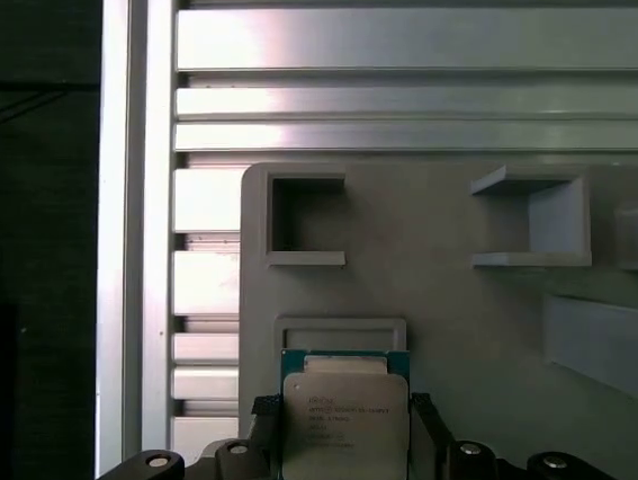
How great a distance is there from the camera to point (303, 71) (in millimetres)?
219

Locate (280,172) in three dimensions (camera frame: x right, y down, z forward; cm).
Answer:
(-1.5, -2.6, 17.3)

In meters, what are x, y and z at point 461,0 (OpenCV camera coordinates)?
(0.072, -0.120, 0.221)

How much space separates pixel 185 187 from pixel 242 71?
2.51 inches

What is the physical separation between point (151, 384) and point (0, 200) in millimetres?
1106

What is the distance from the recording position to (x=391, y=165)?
0.693ft

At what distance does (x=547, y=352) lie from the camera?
205mm

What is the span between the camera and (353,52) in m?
0.218

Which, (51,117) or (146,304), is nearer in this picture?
(146,304)

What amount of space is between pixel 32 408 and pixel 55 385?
0.077 metres

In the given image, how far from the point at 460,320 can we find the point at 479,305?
1.1cm

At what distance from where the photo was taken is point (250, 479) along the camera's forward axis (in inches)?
3.73

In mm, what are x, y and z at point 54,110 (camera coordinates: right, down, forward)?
(-645, -314, 1075)

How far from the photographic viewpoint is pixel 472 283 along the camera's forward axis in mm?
208

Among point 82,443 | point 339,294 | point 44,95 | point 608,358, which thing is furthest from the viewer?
point 82,443

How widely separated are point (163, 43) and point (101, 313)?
136 millimetres

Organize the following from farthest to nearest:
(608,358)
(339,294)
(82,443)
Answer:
(82,443)
(339,294)
(608,358)

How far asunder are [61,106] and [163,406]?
1.102 meters

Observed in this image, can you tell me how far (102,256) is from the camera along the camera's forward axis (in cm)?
21.6

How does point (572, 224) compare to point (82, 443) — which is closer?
point (572, 224)

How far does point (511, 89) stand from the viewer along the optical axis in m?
0.218

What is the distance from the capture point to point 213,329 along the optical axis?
217 millimetres
